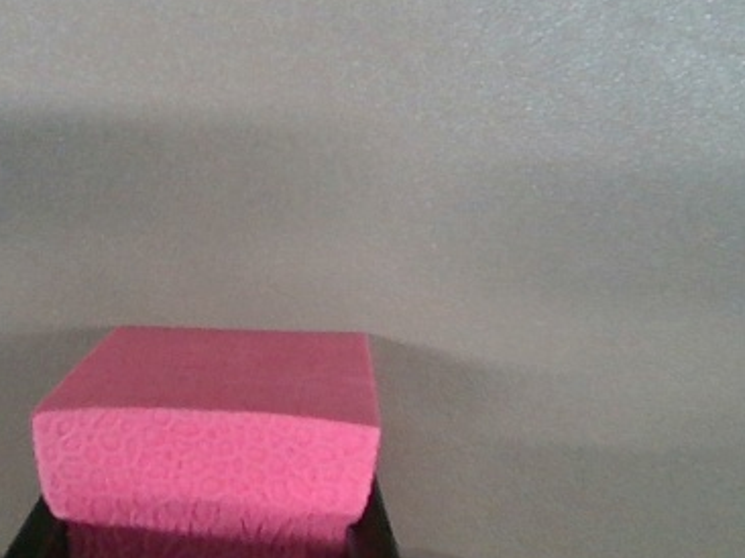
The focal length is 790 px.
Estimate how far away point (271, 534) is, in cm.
13.0
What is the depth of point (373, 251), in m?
0.183
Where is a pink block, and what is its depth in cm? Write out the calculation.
Position in the image: (204, 453)
Opposite edges: (60, 517), (357, 517)
Size in the image = 357 − 60 = 297 px
Actual size ≈ 5.1 cm
Distance from the camera = focal length × actual size ÷ size in the image = 790 × 5.1 ÷ 297 = 13.6 cm
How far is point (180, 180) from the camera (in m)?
0.184
